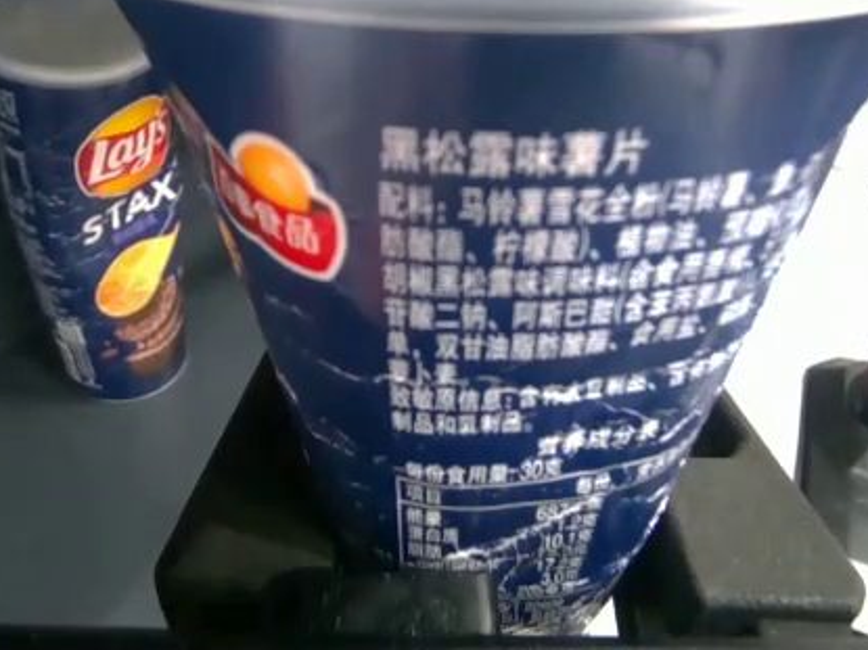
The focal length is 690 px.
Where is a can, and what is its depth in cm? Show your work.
Pixel: (88, 157)
Edges: (10, 212), (181, 171)
Span in pixels = √((181 − 10)² + (212 − 171)²) = 176 px
Real span ≈ 7.4 cm
Depth = focal length × real span / span in pixels = 690 × 7.4 / 176 = 29.0 cm
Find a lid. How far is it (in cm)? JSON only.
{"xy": [51, 36], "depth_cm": 26.0}
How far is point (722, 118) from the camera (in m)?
0.04
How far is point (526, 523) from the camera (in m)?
0.06
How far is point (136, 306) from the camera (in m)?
0.34
